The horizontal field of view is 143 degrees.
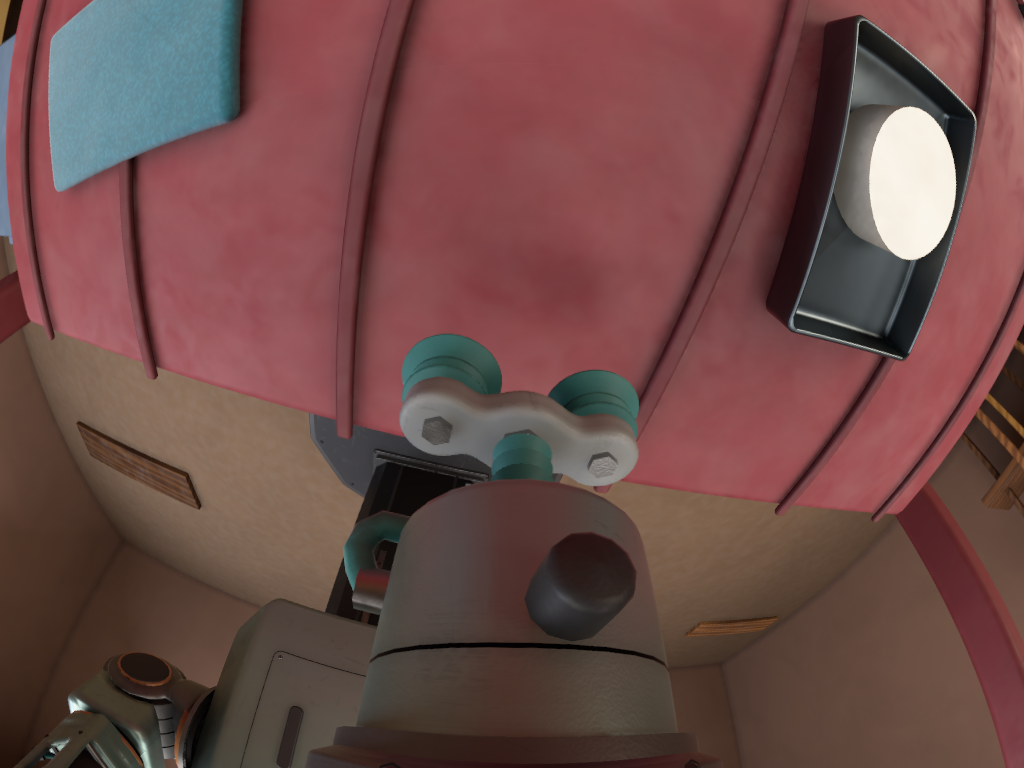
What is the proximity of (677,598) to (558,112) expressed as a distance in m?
2.046

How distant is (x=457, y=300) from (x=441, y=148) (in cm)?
7.0

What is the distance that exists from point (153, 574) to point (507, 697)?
3.265 meters

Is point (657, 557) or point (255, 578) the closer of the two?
point (657, 557)

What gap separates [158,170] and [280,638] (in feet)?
1.346

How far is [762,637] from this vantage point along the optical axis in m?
2.089

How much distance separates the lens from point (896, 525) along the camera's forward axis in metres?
1.401

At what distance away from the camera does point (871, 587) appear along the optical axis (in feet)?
4.666

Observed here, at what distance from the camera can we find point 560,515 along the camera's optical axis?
0.202ft

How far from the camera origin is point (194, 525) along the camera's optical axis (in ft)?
5.053

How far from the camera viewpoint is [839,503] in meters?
0.269

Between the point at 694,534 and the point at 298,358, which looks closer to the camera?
the point at 298,358

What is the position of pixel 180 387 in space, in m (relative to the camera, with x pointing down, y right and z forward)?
(0.012, -1.124, 1.069)

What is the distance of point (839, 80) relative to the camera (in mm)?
100

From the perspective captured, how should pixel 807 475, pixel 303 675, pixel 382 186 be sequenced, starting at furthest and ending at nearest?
pixel 303 675, pixel 807 475, pixel 382 186

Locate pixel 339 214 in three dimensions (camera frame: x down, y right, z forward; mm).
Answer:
(-77, -78, 164)

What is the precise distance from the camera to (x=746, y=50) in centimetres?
11.4

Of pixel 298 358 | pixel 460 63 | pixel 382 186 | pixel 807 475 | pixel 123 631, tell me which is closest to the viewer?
pixel 460 63

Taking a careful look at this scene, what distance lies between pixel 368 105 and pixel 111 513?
3.152 meters

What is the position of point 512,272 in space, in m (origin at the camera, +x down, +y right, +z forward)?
(-0.050, 0.000, 0.179)

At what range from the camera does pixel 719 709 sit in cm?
202.2

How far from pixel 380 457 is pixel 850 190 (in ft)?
2.751
